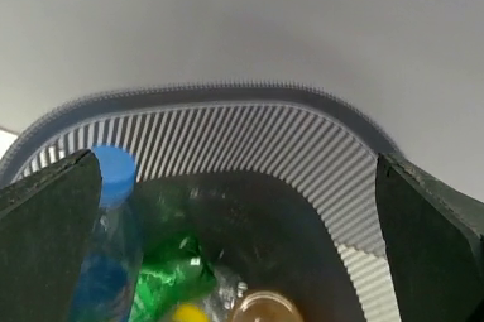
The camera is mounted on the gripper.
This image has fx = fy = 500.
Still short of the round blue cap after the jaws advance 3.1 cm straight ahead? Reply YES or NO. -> YES.
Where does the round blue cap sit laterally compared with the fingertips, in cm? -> 6.9 cm left.
